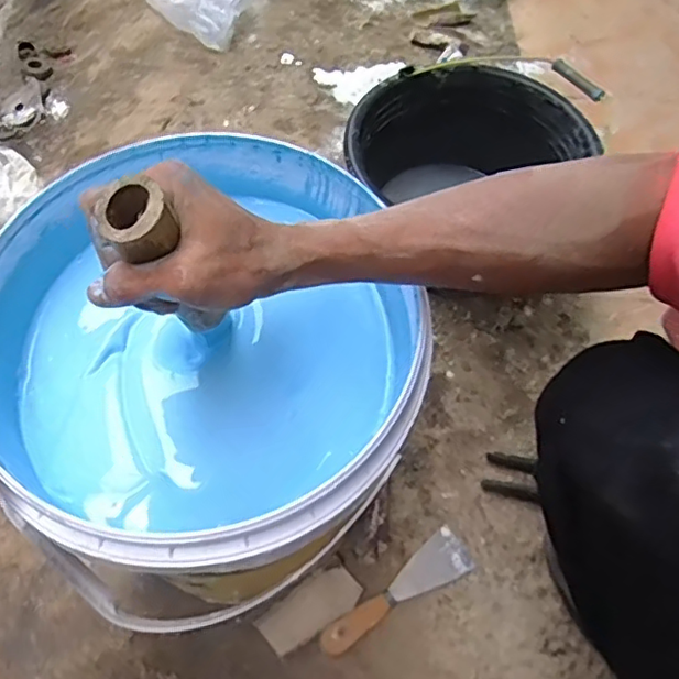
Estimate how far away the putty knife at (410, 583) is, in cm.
63.7
